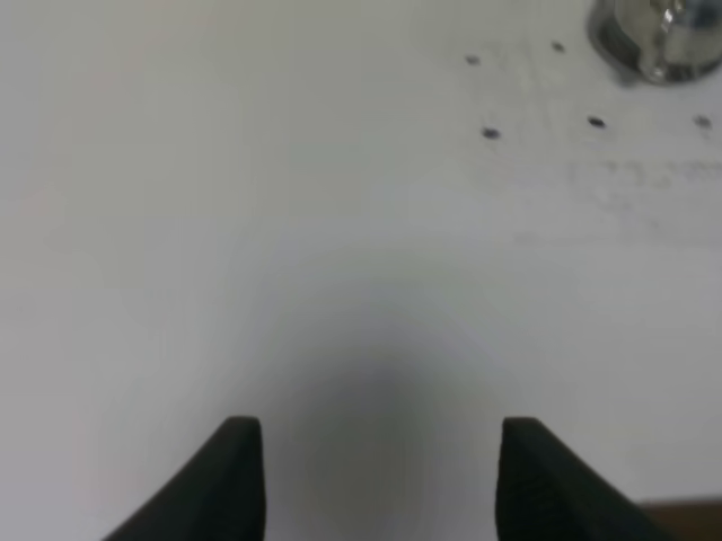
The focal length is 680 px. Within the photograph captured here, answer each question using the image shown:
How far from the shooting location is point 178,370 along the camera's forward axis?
13.65 inches

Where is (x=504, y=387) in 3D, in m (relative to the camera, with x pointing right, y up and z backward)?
(0.071, -0.059, -0.353)

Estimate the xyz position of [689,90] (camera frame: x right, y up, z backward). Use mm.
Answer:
(219, 124, -469)

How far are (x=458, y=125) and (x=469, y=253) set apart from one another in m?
0.096

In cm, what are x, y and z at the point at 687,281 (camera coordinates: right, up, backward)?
(18.1, -0.5, -39.0)

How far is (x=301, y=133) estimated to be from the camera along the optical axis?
0.431 m

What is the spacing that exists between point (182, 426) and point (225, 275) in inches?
3.37

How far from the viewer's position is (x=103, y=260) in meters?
0.376

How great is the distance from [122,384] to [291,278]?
102 mm

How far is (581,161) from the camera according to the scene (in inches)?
16.95

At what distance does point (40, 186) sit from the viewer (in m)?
0.398

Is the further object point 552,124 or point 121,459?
point 552,124

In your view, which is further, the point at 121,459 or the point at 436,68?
the point at 436,68

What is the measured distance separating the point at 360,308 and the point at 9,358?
178mm

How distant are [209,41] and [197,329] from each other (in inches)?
8.62

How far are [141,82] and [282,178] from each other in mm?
120

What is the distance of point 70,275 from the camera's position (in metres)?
0.370

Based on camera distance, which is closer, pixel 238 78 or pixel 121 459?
pixel 121 459

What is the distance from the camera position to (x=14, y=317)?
35.5 cm

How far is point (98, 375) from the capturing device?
34.3cm

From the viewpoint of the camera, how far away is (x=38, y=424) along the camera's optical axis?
0.329 m
